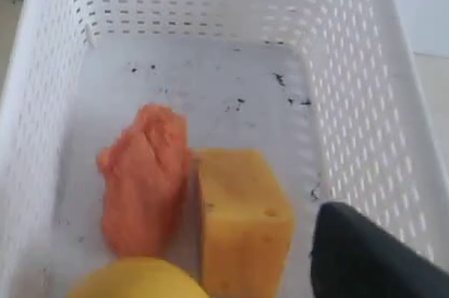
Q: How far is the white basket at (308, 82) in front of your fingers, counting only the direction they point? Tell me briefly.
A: That'd be 17.0 cm.
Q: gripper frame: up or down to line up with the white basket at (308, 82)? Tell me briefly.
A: You'd move down.
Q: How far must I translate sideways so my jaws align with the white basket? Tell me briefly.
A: Roughly 8.4 cm right.
